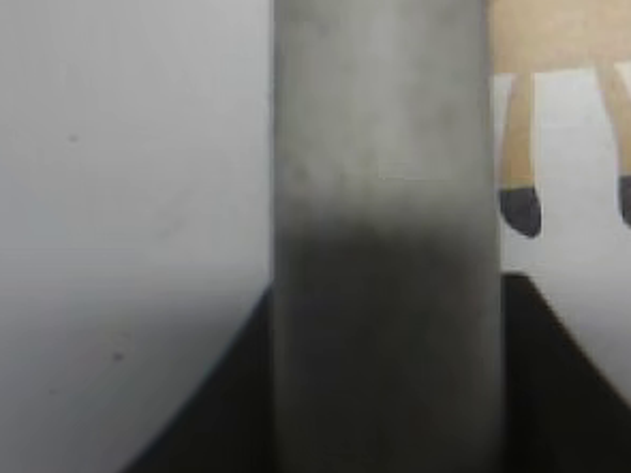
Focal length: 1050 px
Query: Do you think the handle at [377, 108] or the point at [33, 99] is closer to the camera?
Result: handle at [377, 108]
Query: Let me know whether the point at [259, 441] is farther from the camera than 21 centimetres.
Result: no
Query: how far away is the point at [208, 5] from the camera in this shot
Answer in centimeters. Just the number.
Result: 14.6
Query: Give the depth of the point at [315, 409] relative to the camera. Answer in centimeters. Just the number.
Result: 8.6
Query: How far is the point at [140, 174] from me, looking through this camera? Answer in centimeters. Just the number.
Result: 15.1
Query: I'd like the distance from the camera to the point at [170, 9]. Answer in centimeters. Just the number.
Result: 14.7
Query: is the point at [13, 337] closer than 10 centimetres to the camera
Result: no
